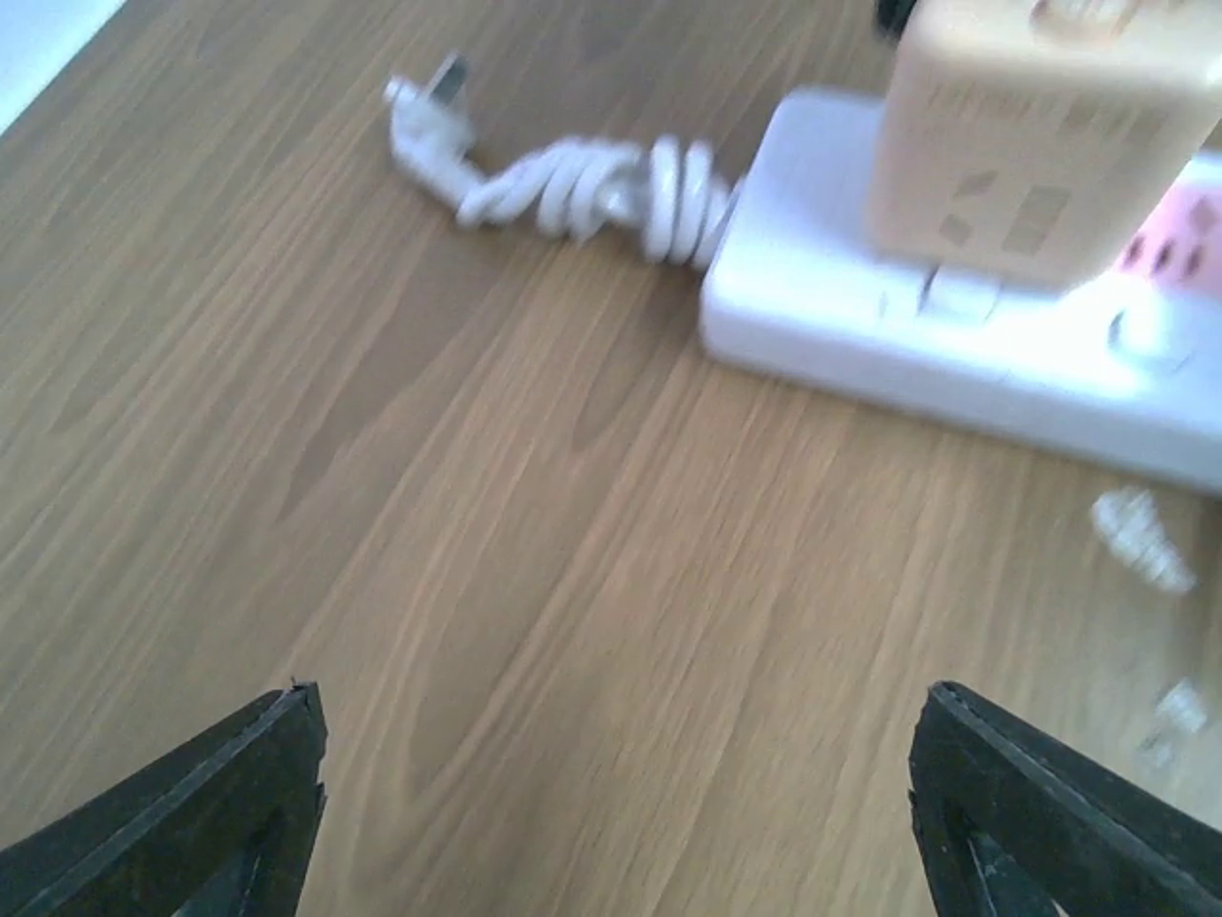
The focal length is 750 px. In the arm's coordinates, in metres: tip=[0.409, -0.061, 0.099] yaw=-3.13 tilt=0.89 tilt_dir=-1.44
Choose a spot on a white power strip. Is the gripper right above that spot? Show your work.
White power strip: pixel (1104, 371)
Where the gripper would land: (673, 769)
Error right in the picture ≈ 0.104 m
Error up in the picture ≈ 0.079 m
Picture right, in the arm's axes = (cos(yaw), sin(yaw)) = (cos(-3.13), sin(-3.13)) = (-1.000, -0.012)
Picture up, in the arm's axes = (-sin(yaw), cos(yaw)) = (0.012, -1.000)
Move = error right × picture right + error up × picture up = 0.104 × (-1.000, -0.012) + 0.079 × (0.012, -1.000) = (-0.103, -0.080) m
Target = tip + move = (0.409, -0.061) + (-0.103, -0.080) = (0.306, -0.141) m
Distance to move = √((-0.103)² + (-0.080)²) = 0.130 m
Lined up (within 0.02 m)? 0.130 ≥ 0.02, so no
